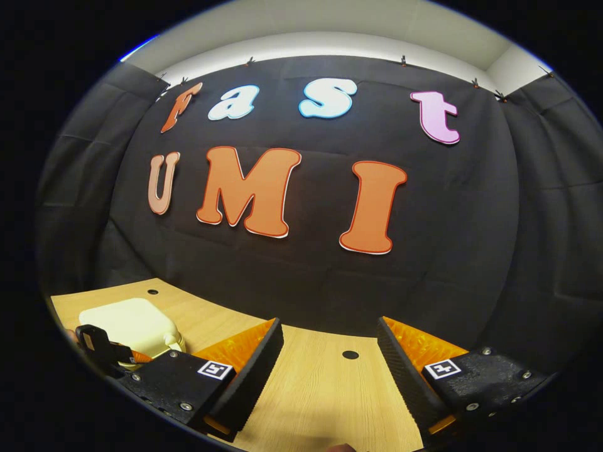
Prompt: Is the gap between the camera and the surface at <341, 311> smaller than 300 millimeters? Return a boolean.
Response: False

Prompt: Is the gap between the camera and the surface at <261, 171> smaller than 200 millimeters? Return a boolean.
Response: False

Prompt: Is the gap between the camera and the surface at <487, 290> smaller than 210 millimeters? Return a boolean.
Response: False

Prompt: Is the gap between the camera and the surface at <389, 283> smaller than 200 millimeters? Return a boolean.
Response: False

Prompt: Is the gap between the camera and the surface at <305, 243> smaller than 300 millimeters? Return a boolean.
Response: False

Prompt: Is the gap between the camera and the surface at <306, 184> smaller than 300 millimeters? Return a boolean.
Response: False

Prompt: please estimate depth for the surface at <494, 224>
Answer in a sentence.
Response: From the viewpoint of this photo, the surface at <494, 224> is 444 millimeters away.

